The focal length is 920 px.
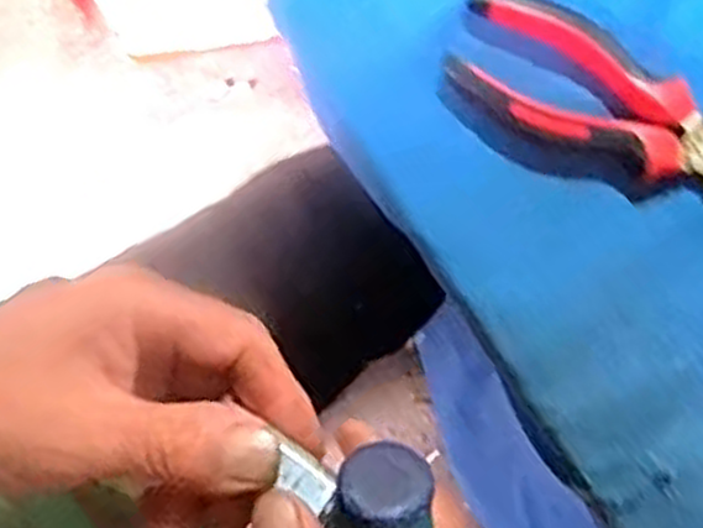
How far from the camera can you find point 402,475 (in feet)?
0.793

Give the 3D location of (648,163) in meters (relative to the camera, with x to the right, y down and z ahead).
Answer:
(0.123, -0.041, 0.375)

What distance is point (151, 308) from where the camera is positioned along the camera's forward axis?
0.303m

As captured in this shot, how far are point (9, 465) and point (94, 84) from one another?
32.87 inches

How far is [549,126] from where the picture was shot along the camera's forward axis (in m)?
0.376

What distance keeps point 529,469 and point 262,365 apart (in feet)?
1.429

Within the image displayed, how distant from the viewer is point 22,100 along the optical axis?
1.041 metres

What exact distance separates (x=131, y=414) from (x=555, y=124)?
203 millimetres

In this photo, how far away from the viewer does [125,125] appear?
1048mm

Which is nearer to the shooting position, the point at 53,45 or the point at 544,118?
the point at 544,118

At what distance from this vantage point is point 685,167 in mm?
378

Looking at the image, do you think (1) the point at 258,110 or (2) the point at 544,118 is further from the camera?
(1) the point at 258,110

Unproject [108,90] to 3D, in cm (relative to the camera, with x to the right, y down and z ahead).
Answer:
(-27.7, -19.8, 104.6)

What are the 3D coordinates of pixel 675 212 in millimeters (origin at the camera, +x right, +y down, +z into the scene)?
(137, -22, 386)

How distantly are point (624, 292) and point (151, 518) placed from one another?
0.279 m

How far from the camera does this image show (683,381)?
1.242 ft

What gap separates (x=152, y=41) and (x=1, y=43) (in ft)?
0.704

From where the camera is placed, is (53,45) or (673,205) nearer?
(673,205)

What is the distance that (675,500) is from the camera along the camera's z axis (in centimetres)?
36.5

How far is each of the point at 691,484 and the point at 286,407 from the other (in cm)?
16.7

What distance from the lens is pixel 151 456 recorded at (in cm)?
28.4
